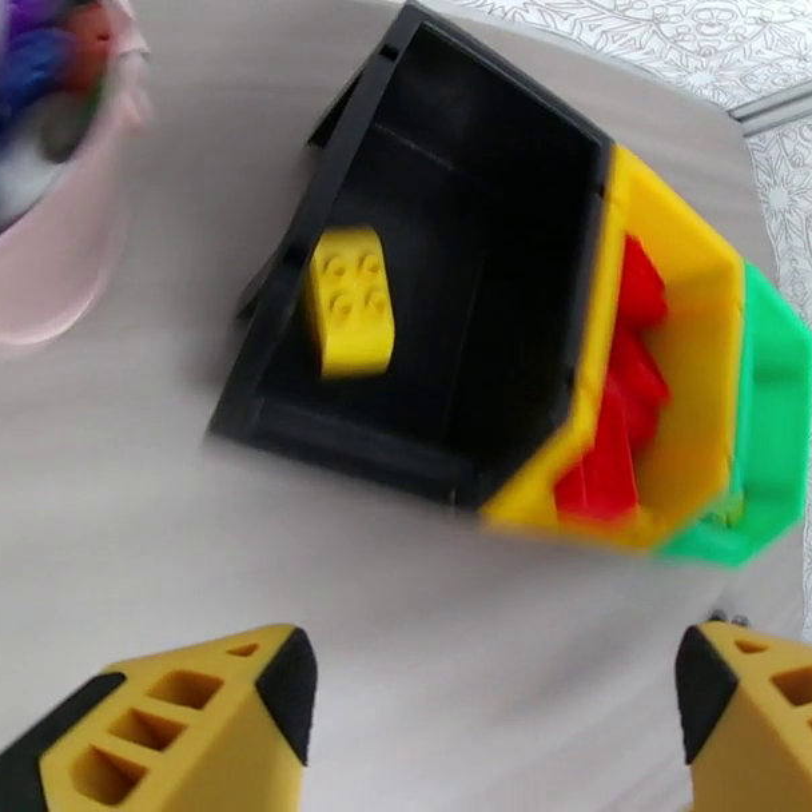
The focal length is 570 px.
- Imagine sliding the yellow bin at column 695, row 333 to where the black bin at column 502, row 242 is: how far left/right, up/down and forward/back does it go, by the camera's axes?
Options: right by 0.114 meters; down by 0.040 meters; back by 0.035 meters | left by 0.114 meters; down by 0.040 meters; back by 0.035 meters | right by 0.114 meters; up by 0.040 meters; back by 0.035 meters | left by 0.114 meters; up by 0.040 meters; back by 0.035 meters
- left by 0.114 meters; up by 0.040 meters; back by 0.035 meters
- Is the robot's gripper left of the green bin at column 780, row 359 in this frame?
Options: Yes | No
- Yes
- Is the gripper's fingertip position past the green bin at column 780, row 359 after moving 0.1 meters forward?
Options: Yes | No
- No
